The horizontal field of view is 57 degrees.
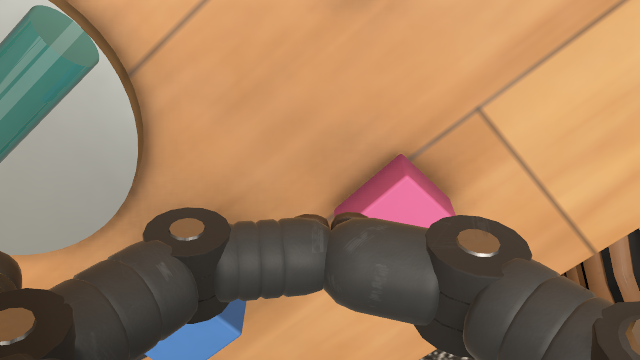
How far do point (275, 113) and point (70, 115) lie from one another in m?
0.108

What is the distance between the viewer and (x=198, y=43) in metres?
0.307

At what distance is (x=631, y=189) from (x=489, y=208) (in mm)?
84

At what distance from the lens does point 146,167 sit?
343 millimetres

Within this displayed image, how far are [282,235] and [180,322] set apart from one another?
0.024m

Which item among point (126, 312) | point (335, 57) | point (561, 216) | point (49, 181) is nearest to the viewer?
point (126, 312)

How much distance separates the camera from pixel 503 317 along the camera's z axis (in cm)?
9.8

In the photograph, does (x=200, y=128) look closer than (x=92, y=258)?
Yes

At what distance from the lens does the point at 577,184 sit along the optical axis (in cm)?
35.1

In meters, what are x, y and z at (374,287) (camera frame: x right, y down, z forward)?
(0.010, 0.020, 0.108)

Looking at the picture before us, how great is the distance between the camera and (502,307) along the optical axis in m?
0.099

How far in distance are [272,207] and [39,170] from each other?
13.2 centimetres

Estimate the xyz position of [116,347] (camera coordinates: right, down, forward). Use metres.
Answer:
(-0.032, 0.026, 0.093)

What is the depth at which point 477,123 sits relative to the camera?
33.1 centimetres

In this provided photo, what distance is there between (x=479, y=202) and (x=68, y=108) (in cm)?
23.8

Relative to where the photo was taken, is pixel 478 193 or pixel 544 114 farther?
pixel 478 193

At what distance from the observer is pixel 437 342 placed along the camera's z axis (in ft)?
0.366

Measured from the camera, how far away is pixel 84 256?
37.5cm

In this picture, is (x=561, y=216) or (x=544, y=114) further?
(x=561, y=216)

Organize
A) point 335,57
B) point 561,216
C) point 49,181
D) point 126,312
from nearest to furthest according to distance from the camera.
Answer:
point 126,312, point 335,57, point 49,181, point 561,216

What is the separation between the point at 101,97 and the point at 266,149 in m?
0.092

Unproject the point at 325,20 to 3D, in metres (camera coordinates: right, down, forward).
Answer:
(0.003, -0.081, 0.302)

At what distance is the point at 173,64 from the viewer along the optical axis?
0.313m
